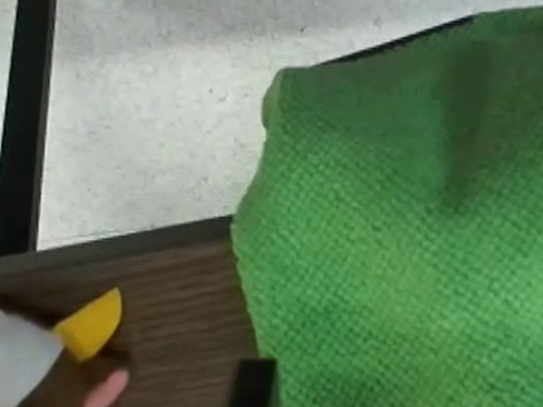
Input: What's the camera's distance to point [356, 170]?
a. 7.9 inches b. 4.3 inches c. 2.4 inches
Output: a
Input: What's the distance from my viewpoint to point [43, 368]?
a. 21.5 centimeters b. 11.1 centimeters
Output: a
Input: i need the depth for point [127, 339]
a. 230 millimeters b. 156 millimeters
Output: a
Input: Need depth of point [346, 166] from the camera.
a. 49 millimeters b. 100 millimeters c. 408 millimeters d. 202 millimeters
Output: d
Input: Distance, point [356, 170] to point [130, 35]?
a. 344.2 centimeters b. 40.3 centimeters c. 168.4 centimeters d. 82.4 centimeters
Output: d
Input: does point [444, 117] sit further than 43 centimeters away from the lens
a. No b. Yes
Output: a
